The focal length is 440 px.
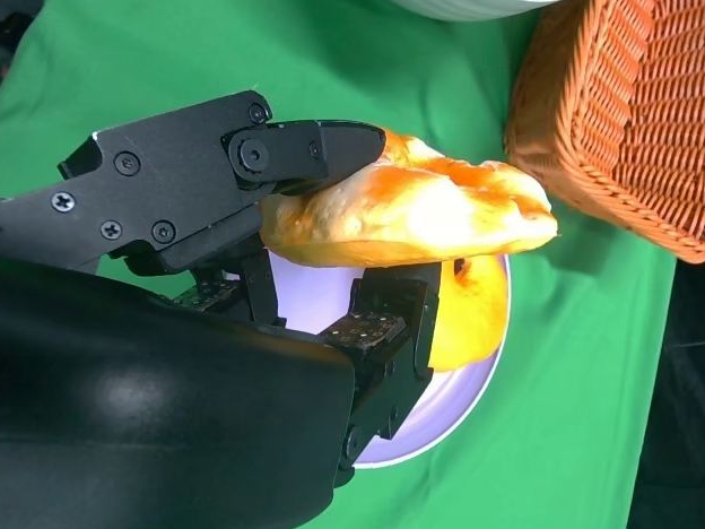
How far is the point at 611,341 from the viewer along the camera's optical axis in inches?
15.00

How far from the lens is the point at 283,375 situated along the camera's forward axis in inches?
3.43

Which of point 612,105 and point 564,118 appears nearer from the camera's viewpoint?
point 564,118

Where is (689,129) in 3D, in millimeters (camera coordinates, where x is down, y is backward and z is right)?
(-110, -348, 276)

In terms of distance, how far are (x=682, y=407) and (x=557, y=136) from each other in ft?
2.07

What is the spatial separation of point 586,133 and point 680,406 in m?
0.55

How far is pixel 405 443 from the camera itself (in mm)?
266

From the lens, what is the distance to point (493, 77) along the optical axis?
315mm

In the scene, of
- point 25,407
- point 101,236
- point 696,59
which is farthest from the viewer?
point 696,59

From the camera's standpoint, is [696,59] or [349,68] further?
[696,59]

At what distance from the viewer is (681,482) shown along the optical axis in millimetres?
635

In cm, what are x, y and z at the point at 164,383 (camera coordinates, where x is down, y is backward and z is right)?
(1.9, -7.0, -3.0)

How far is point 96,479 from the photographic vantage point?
0.06 metres

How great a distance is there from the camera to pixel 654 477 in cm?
65.3

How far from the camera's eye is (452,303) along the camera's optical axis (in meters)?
0.25

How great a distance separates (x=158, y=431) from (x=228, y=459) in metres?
0.01

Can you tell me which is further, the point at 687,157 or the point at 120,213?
the point at 687,157

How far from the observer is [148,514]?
0.07 meters

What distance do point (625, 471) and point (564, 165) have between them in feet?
0.99

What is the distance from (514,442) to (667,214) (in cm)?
21.8

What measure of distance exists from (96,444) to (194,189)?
5.7 centimetres

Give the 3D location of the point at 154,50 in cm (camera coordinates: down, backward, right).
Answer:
(-10.5, -21.3, -9.7)

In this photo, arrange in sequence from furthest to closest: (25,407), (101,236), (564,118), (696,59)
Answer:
(696,59), (564,118), (101,236), (25,407)
